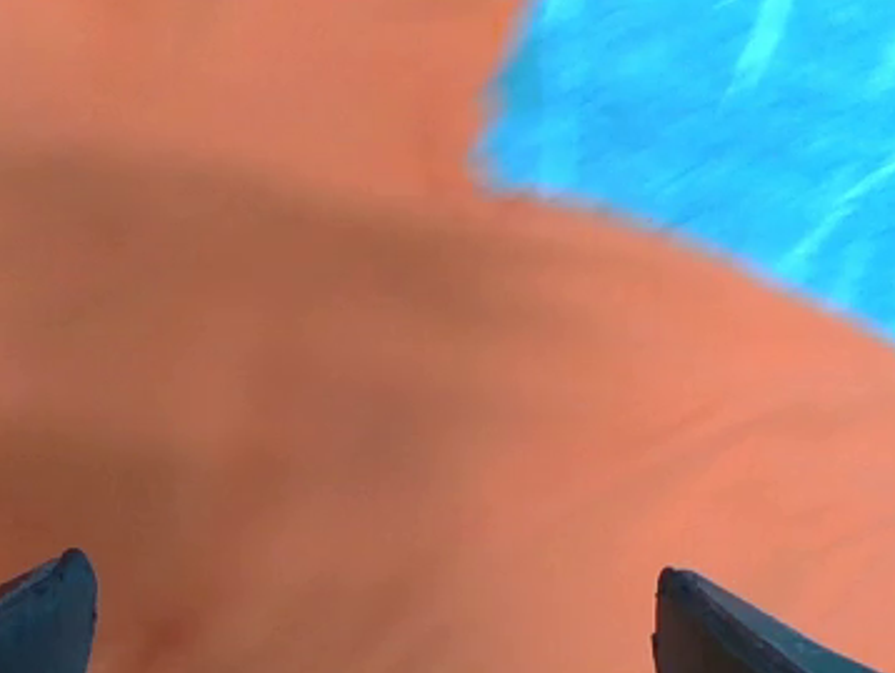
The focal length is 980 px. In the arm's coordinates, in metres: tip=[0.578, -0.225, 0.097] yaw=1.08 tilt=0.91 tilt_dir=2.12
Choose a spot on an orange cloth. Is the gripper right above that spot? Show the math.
Orange cloth: pixel (381, 431)
Spot straight below the gripper: (196, 512)
Error right in the image ≈ 0.045 m
Error up in the image ≈ 0.016 m
Image right, in the arm's axes = (cos(yaw), sin(yaw)) = (cos(1.08), sin(1.08)) = (0.471, 0.882)
Image up, in the arm's axes = (-sin(yaw), cos(yaw)) = (-0.882, 0.471)
Move = error right * image right + error up * image up = 0.045 * (0.471, 0.882) + 0.016 * (-0.882, 0.471) = (0.007, 0.047) m
Goal = tip + move = (0.578, -0.225) + (0.007, 0.047) = (0.585, -0.178) m
Distance to move = sqrt(0.007^2 + 0.047^2) = 0.048 m
Lined up (within 0.02 m)? 0.048 >= 0.02, so no
